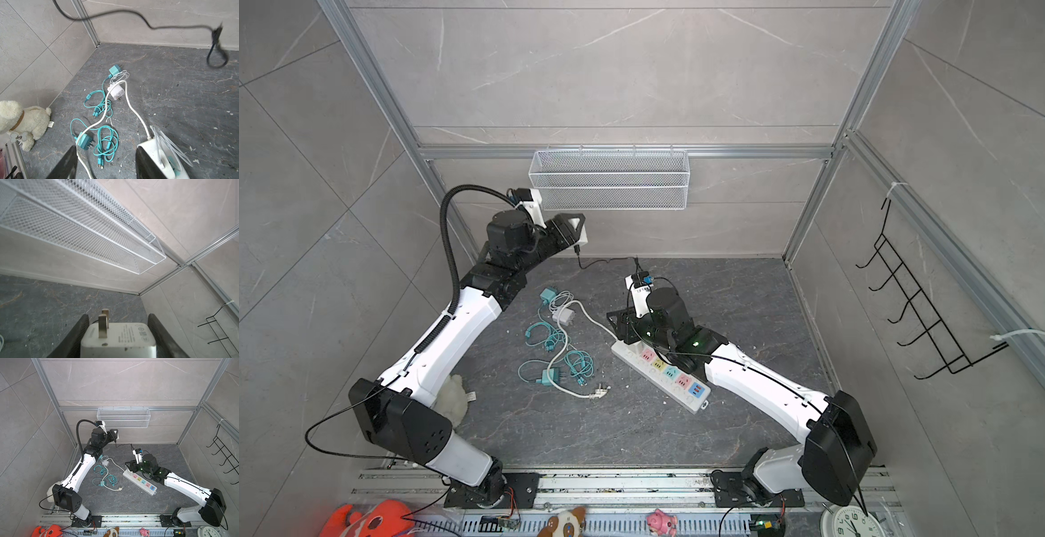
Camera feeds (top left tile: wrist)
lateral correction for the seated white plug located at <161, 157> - right
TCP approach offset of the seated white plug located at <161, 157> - 8.3cm
